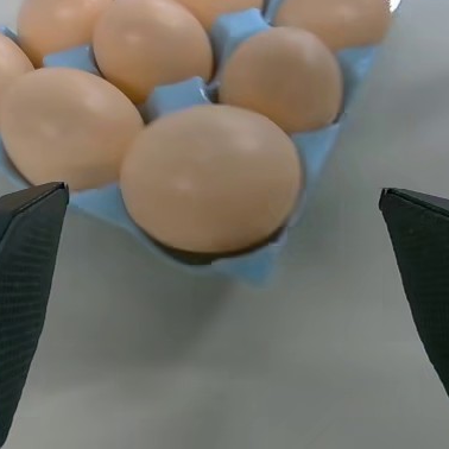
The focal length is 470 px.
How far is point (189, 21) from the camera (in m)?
0.167
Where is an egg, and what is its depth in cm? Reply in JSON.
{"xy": [209, 182], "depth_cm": 11.5}
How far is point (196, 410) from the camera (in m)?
0.124
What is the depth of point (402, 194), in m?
0.096
